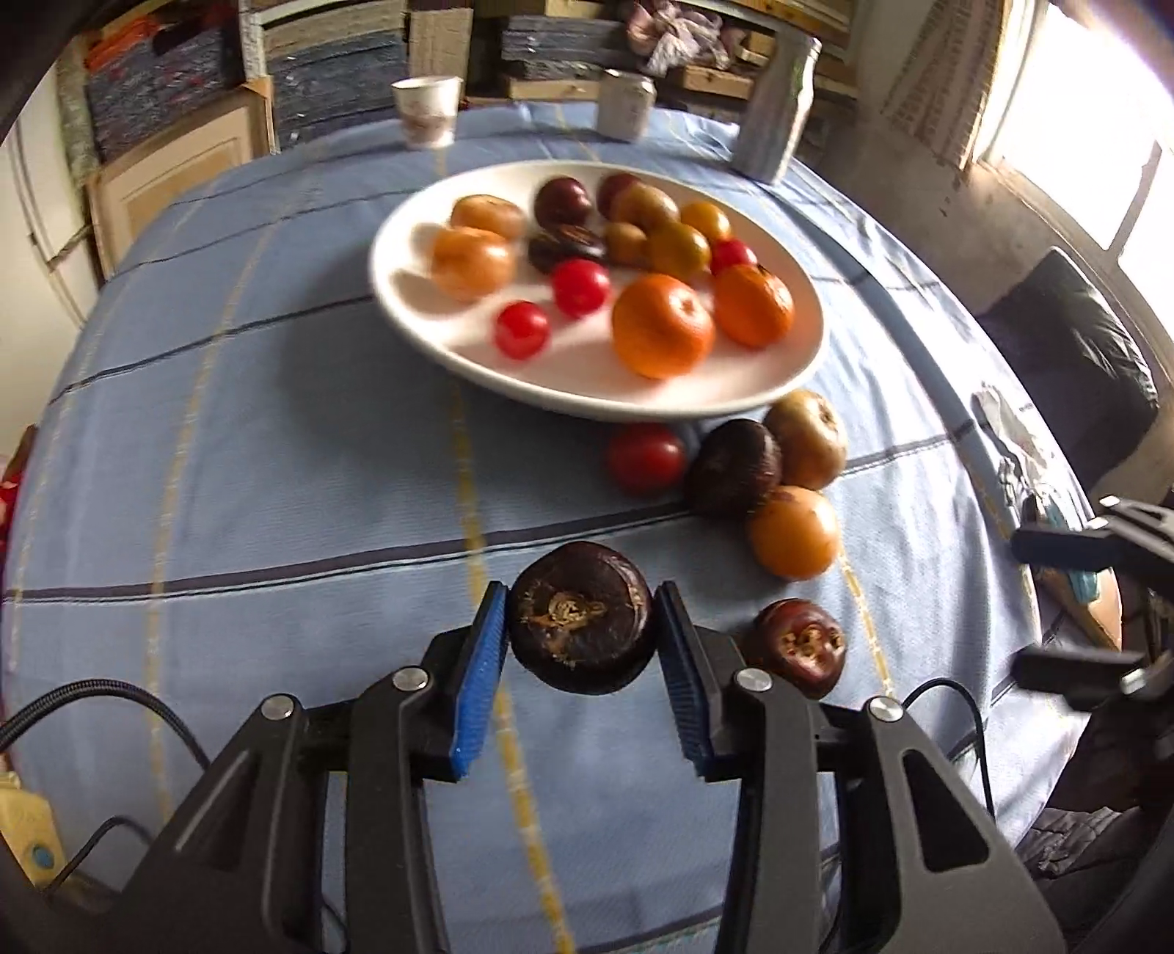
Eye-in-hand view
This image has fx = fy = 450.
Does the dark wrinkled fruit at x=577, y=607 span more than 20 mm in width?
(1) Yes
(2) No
1
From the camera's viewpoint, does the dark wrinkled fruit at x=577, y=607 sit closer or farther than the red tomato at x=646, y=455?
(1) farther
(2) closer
2
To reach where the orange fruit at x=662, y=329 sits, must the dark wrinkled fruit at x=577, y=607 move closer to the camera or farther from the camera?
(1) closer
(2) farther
2
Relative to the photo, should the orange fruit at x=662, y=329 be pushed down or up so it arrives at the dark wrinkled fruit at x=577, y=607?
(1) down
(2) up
1
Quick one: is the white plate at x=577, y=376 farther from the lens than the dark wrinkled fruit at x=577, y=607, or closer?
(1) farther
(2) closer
1
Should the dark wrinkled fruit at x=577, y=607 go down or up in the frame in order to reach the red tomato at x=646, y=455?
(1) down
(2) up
2
